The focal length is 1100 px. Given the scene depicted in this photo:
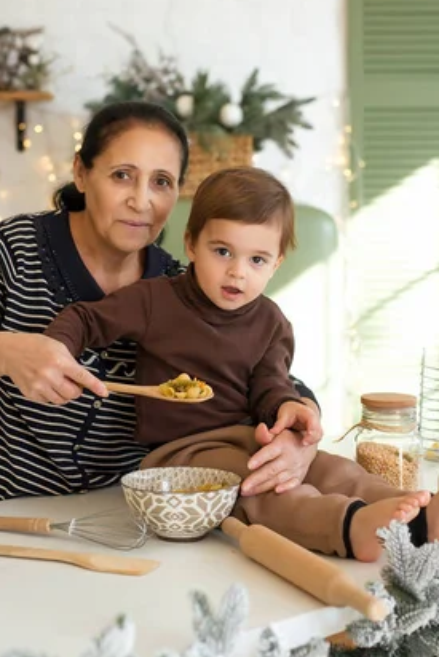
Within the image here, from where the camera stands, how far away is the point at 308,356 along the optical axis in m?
3.45

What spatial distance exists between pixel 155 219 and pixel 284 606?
0.77 m

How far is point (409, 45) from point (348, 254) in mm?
729

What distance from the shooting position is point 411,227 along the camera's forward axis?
3.73 meters

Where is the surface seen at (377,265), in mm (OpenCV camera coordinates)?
(537, -215, 3745)

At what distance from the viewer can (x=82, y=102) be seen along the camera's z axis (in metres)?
3.67

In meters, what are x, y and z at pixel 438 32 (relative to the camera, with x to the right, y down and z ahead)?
(0.73, -0.99, 3.66)

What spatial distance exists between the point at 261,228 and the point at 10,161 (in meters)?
2.23

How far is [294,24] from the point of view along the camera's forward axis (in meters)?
3.67

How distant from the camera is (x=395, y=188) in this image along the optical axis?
12.2 feet

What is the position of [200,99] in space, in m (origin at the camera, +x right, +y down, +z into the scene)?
(-0.06, -0.71, 3.36)

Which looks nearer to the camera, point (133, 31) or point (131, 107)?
point (131, 107)

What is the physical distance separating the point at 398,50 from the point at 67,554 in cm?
276

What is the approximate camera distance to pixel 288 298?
11.2 feet

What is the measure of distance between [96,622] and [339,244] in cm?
268

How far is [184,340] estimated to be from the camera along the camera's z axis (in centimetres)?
165

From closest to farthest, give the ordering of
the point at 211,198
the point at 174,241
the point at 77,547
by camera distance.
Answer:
the point at 77,547, the point at 211,198, the point at 174,241

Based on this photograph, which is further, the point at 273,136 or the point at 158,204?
the point at 273,136

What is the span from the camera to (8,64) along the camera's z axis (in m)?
3.53

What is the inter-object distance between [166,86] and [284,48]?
0.50 meters

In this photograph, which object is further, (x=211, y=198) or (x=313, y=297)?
(x=313, y=297)

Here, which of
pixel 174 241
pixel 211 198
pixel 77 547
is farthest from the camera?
pixel 174 241

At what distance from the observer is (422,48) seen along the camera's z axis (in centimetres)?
366
